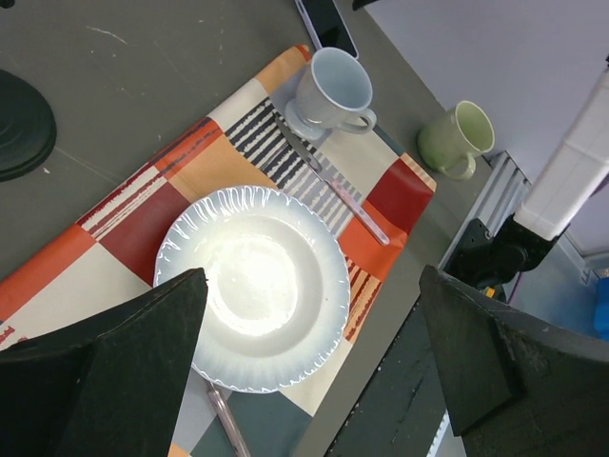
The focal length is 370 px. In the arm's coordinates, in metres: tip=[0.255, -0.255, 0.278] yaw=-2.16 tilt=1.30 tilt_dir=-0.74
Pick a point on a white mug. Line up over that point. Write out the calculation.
White mug: at (335, 88)
Going straight down, the gripper lands at: (189, 337)
Offset right in the image ≈ 0.132 m
Offset up in the image ≈ 0.311 m
Image right, in the arm's axes = (cos(yaw), sin(yaw)) = (cos(-2.16), sin(-2.16)) = (-0.556, -0.831)
Image up, in the arm's axes = (-sin(yaw), cos(yaw)) = (0.831, -0.556)
Move = offset right × image right + offset up × image up = 0.132 × (-0.556, -0.831) + 0.311 × (0.831, -0.556) = (0.185, -0.283) m
Goal = tip + move = (0.255, -0.255) + (0.185, -0.283) = (0.440, -0.538) m
Distance to move = √(0.185² + (-0.283)²) = 0.338 m
Lined up before the move (within 0.02 m)? 0.338 ≥ 0.02, so no
